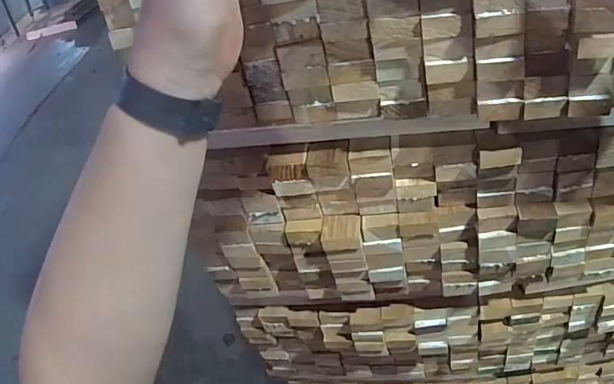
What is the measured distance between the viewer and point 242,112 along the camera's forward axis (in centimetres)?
57.1

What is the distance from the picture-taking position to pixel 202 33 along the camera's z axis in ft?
0.717

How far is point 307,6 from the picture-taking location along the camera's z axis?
1.498ft

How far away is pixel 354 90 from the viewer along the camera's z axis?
1.671ft

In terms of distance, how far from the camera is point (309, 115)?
54.8cm

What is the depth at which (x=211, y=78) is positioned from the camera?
24.5cm

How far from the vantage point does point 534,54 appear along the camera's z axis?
17.11 inches

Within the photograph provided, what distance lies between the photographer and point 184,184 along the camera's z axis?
27.2 centimetres

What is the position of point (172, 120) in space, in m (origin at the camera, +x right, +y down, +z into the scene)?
(-0.069, -0.034, 0.237)

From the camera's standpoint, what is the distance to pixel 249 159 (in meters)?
0.625
